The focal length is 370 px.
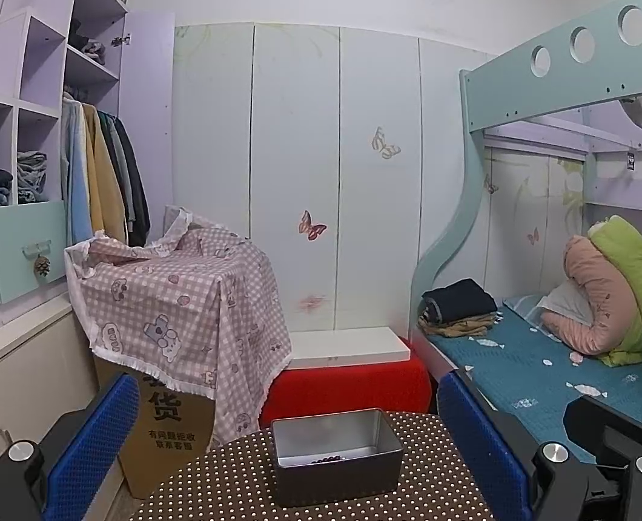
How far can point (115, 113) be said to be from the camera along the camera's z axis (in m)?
1.401

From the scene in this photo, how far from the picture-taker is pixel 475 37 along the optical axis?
5.468 feet

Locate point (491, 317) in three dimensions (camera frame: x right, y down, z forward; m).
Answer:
(0.801, 0.259, 1.614)

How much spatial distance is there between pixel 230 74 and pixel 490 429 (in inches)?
69.97

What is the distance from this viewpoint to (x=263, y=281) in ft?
4.710

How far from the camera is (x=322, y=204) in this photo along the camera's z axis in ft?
5.595

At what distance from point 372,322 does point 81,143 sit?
149.7 cm

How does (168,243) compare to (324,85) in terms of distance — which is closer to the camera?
(168,243)

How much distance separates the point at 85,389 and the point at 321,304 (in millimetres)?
1136

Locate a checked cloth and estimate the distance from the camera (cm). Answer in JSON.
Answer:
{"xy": [181, 305], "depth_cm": 91.0}

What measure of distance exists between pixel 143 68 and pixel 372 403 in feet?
5.895

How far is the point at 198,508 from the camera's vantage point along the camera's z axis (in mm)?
348

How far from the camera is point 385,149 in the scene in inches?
66.79

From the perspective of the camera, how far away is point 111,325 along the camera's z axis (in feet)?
2.998

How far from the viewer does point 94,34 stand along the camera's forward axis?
1.298m

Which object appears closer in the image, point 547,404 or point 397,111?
point 547,404

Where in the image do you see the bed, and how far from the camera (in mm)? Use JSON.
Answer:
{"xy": [528, 373], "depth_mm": 1195}

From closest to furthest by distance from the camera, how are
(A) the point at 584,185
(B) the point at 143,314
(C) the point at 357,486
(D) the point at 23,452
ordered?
1. (D) the point at 23,452
2. (C) the point at 357,486
3. (B) the point at 143,314
4. (A) the point at 584,185

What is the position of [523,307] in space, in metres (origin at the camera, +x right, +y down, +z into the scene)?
(1.085, 0.239, 1.784)

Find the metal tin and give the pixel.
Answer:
(335,459)
